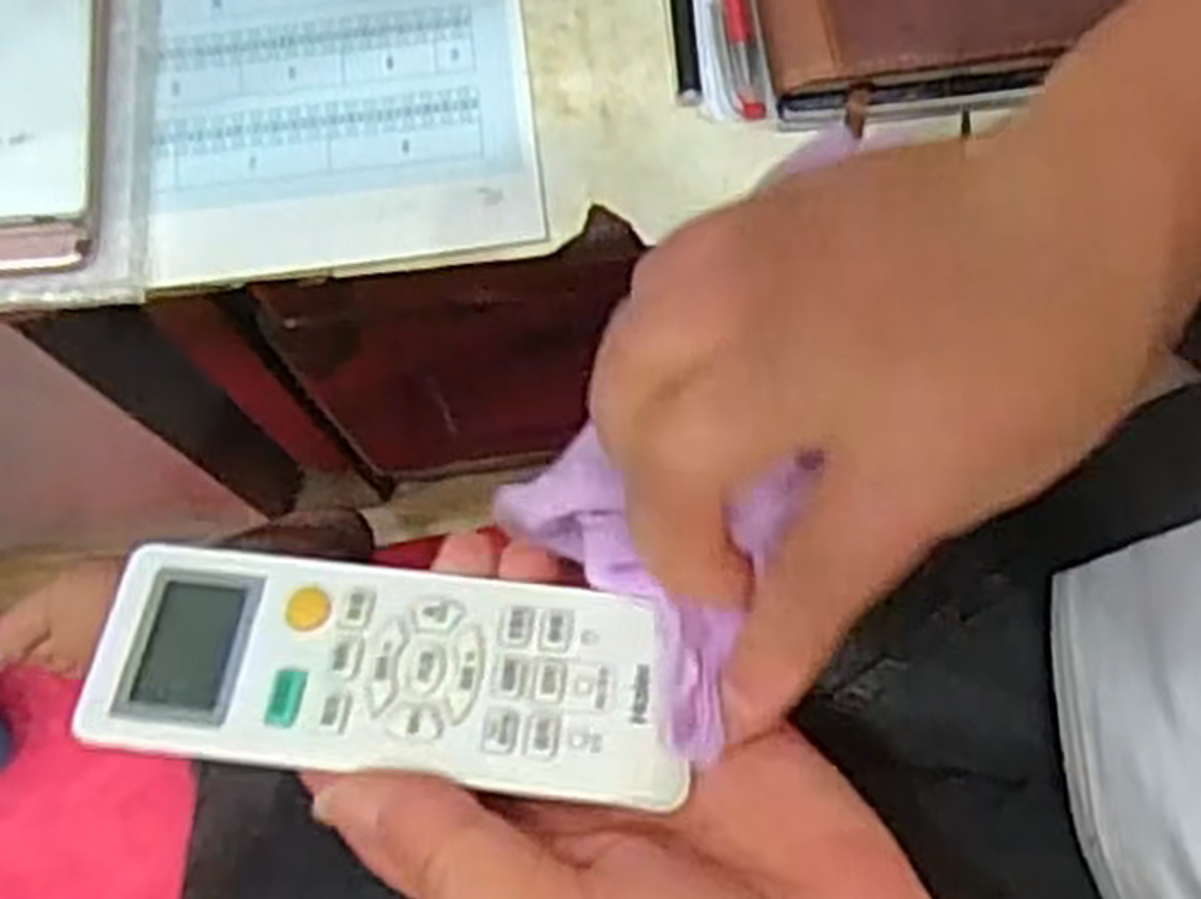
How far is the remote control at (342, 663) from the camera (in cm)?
29.7
